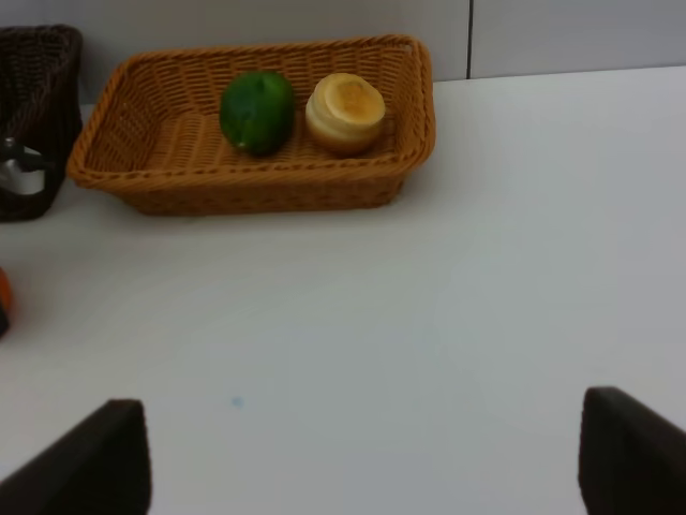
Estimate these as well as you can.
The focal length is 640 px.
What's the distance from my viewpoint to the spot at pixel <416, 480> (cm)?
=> 38.4 cm.
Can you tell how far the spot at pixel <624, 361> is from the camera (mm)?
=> 423 mm.
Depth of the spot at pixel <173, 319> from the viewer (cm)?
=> 49.0 cm.
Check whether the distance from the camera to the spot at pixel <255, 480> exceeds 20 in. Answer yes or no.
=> No.
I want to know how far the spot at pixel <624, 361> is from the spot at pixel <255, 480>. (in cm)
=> 24.7 cm.
